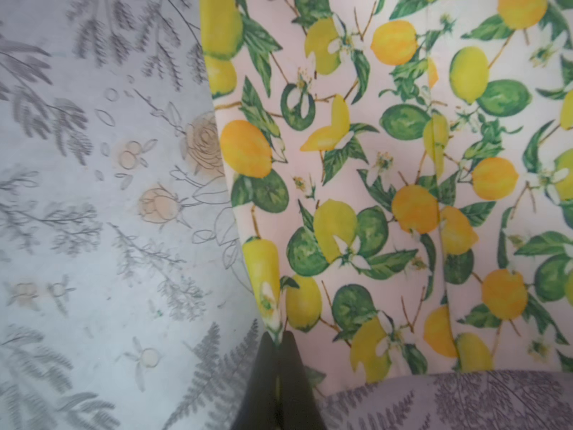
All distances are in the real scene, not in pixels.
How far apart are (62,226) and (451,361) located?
19.9cm

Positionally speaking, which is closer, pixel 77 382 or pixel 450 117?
pixel 77 382

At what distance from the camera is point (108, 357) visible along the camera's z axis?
110mm

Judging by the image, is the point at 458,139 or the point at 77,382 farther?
the point at 458,139

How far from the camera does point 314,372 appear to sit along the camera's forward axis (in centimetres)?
11.4

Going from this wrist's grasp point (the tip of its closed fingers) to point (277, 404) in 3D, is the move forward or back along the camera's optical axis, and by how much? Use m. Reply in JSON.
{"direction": "back", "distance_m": 0.025}

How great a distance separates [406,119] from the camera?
0.415ft

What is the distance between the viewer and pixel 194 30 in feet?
0.403

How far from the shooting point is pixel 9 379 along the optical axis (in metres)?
0.106

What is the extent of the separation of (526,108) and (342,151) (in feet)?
0.341

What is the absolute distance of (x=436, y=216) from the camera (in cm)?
12.6

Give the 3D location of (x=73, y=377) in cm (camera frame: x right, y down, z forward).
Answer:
(-9.8, 6.9, 10.8)

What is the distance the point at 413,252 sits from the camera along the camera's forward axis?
0.124 m

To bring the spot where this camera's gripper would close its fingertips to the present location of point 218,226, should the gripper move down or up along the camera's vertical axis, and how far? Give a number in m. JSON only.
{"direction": "up", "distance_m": 0.044}

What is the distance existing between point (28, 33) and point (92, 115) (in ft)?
0.171

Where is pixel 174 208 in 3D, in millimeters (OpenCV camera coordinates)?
(-55, -3, 117)

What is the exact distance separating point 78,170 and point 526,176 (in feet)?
0.753

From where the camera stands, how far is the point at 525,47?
133 millimetres

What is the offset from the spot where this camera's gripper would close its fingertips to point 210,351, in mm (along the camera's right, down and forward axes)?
(-34, 11, 18)

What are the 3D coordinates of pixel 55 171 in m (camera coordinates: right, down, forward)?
(-0.113, -0.020, 0.113)

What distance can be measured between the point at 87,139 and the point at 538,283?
0.778 feet

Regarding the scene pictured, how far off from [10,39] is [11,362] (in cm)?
14.6

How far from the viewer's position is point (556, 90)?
13.3 cm

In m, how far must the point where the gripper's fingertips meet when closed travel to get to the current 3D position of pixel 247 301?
0.028
